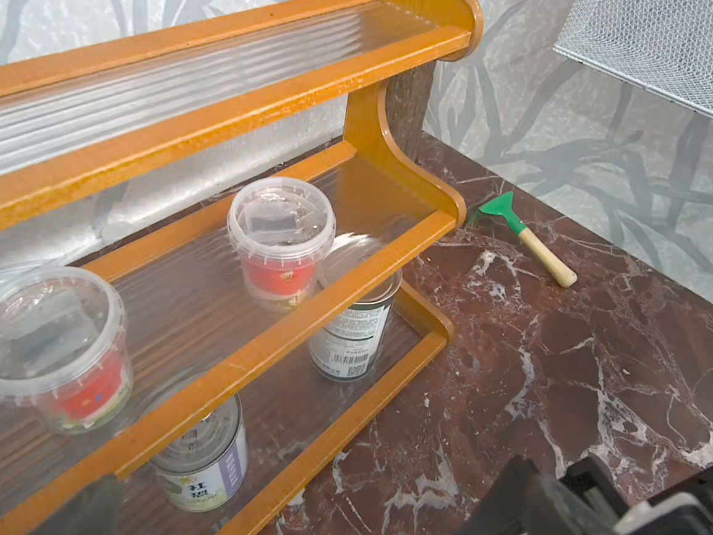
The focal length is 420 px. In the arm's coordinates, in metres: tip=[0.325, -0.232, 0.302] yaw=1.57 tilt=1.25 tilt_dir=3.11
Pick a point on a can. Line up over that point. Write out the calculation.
Can: pixel (202, 463)
Going straight down, the gripper lands: below the image
Error right in the image ≈ -0.063 m
Error up in the image ≈ 0.079 m
Image right, in the arm's axes = (cos(yaw), sin(yaw)) = (cos(1.57), sin(1.57)) = (0.001, 1.000)
Image up, in the arm's axes = (-sin(yaw), cos(yaw)) = (-1.000, 0.001)
Move = error right × image right + error up × image up = -0.063 × (0.001, 1.000) + 0.079 × (-1.000, 0.001) = (-0.079, -0.063) m
Goal = tip + move = (0.325, -0.232) + (-0.079, -0.063) = (0.246, -0.295) m
Distance to move = √((-0.079)² + (-0.063)²) = 0.101 m
Lined up already (within 0.02 m)? 0.101 ≥ 0.02, so no
